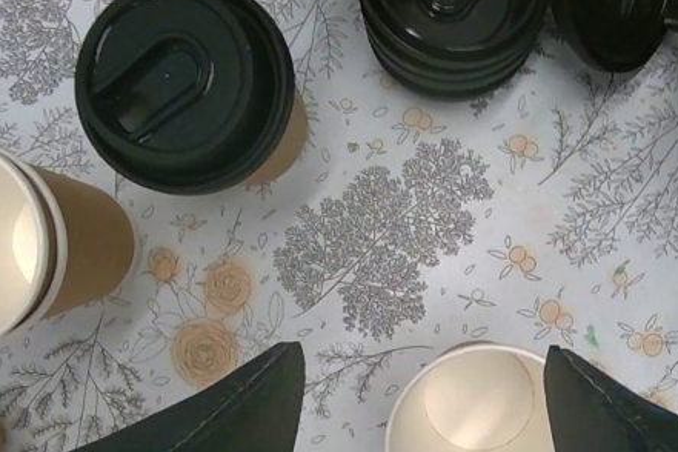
> Which side edge of the frame is the takeout coffee cup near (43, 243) farthest from: left or right?
Right.
> If something struck the takeout coffee cup on its right as seen in the photo, would the takeout coffee cup move toward the middle or the edge of the frame?
The edge.
